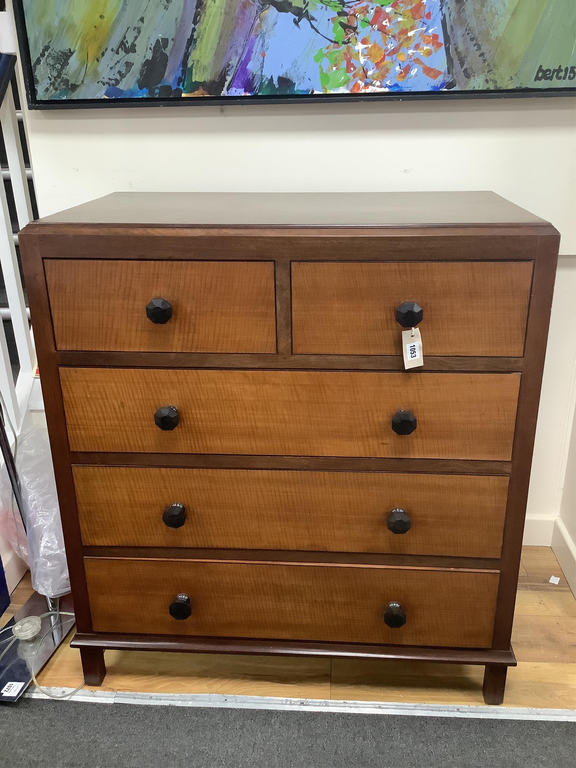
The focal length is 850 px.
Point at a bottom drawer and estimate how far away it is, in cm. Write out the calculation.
Position in the image: (293, 601)
Endpoints: (91, 591), (493, 610)
Size in pixels = √((493 − 91)² + (610 − 591)²) = 402 px
True size ≈ 76.1 cm
Depth = focal length × true size ÷ size in pixels = 850 × 76.1 ÷ 402 = 160.9 cm
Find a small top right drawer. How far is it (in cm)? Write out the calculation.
Position in the image: (432, 286)
Endpoints: (292, 307), (527, 305)
Size in pixels = √((527 − 292)² + (307 − 305)²) = 235 px
True size ≈ 38.7 cm
Depth = focal length × true size ÷ size in pixels = 850 × 38.7 ÷ 235 = 140.0 cm
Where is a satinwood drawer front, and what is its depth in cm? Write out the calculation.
Position in the image: (290, 411)
Endpoints: (66, 408), (514, 417)
Size in pixels = √((514 − 66)² + (417 − 408)²) = 448 px
True size ≈ 78.0 cm
Depth = focal length × true size ÷ size in pixels = 850 × 78.0 ÷ 448 = 148.0 cm
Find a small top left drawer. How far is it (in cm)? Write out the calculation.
Position in the image: (168, 321)
Endpoints: (51, 302), (274, 309)
Size in pixels = √((274 − 51)² + (309 − 302)²) = 223 px
True size ≈ 37.7 cm
Depth = focal length × true size ÷ size in pixels = 850 × 37.7 ÷ 223 = 143.7 cm
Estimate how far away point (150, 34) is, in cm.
172.3
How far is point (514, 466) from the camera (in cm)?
147.8
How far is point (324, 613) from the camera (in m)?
1.607
